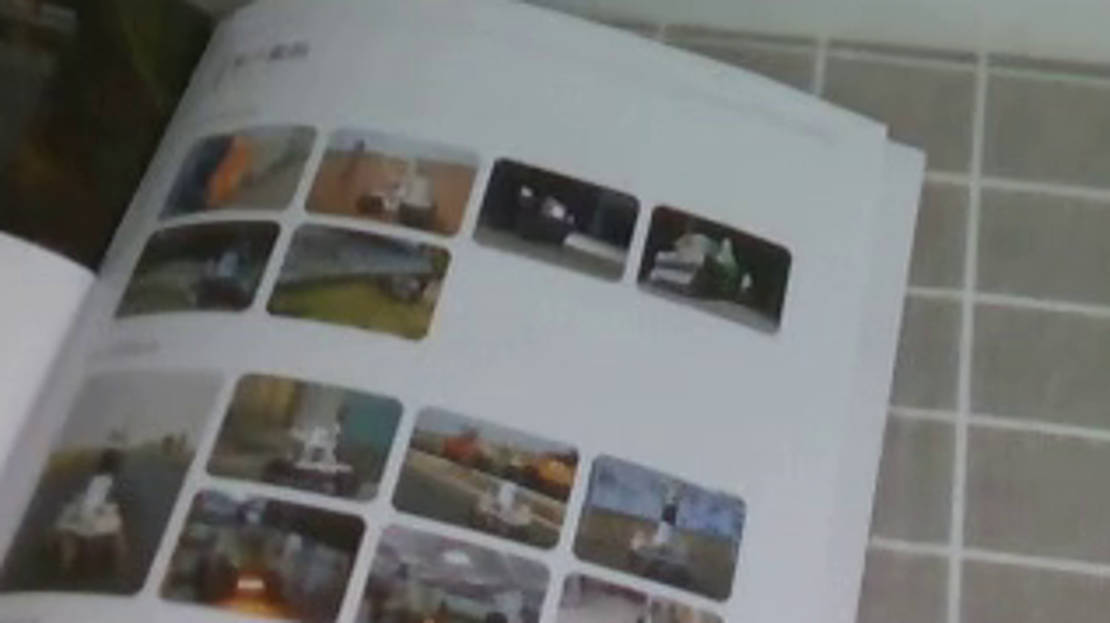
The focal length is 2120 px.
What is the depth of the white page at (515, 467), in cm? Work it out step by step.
True size: about 19.2 cm
Edges: (85, 402), (864, 521)
Size in pixels = sqrt((864 - 85)^2 + (521 - 402)^2) = 788 px
Depth = focal length * true size / size in pixels = 2120 * 19.2 / 788 = 51.7 cm
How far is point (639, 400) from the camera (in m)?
0.528
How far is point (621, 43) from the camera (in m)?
0.593
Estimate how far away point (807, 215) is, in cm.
58.1
